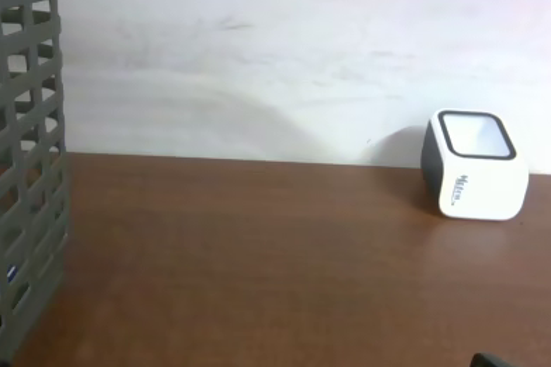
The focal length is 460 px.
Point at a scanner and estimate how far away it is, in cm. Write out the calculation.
Position in the image: (474, 166)
Opposite edges: (420, 162), (527, 168)
Apparent size = √((527 − 420)² + (168 − 162)²) = 107 px
Real size ≈ 11.8 cm
Distance = focal length × real size / apparent size = 460 × 11.8 / 107 = 50.7 cm
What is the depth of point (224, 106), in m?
0.601
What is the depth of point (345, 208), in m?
0.515
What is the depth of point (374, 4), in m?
0.530
